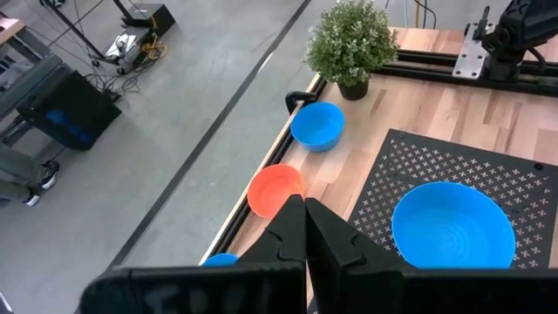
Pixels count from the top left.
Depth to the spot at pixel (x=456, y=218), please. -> about 0.34m
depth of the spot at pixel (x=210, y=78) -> about 2.37m
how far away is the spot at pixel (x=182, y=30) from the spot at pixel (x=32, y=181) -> about 1.93m
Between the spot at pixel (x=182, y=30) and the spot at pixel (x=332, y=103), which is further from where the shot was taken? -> the spot at pixel (x=182, y=30)
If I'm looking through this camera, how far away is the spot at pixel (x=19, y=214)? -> about 2.16m
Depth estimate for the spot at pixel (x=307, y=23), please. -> about 2.42m
